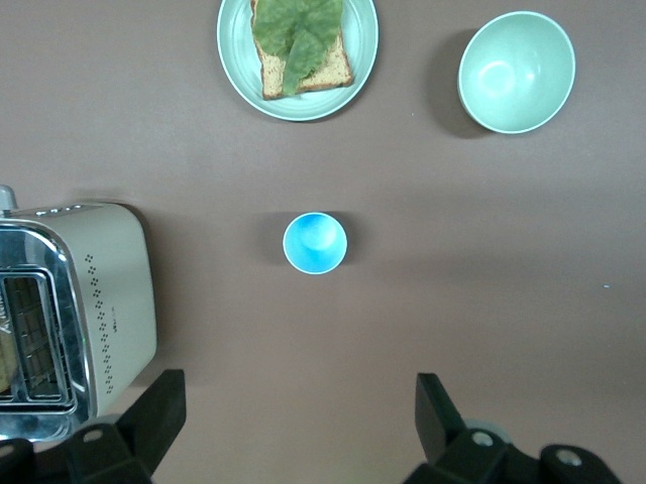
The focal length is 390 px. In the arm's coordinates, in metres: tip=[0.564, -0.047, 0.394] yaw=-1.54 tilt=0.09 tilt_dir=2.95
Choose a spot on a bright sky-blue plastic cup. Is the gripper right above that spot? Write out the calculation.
Bright sky-blue plastic cup: pixel (315, 243)
Going straight down, the gripper lands at: (324, 240)
Error right in the image ≈ -0.013 m
Error up in the image ≈ -0.004 m
Image right, in the arm's axes = (cos(yaw), sin(yaw)) = (cos(-1.54), sin(-1.54)) = (0.031, -1.000)
Image up, in the arm's axes = (-sin(yaw), cos(yaw)) = (1.000, 0.031)
Move = error right × image right + error up × image up = -0.013 × (0.031, -1.000) + (-0.004) × (1.000, 0.031) = (-0.004, 0.013) m
New position = tip + move = (0.564, -0.047) + (-0.004, 0.013) = (0.560, -0.034) m
Length of the move = √((-0.004)² + 0.013²) = 0.014 m
Lined up (within 0.02 m)? 0.014 < 0.02, so yes
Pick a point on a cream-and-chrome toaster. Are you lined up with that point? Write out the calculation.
Cream-and-chrome toaster: pixel (67, 313)
Going straight down, the gripper lands at: (324, 240)
Error right in the image ≈ -0.263 m
Error up in the image ≈ -0.042 m
Image right, in the arm's axes = (cos(yaw), sin(yaw)) = (cos(-1.54), sin(-1.54)) = (0.031, -1.000)
Image up, in the arm's axes = (-sin(yaw), cos(yaw)) = (1.000, 0.031)
Move = error right × image right + error up × image up = -0.263 × (0.031, -1.000) + (-0.042) × (1.000, 0.031) = (-0.050, 0.262) m
New position = tip + move = (0.564, -0.047) + (-0.050, 0.262) = (0.514, 0.215) m
Length of the move = √((-0.050)² + 0.262²) = 0.267 m
Lined up (within 0.02 m)? 0.267 ≥ 0.02, so no
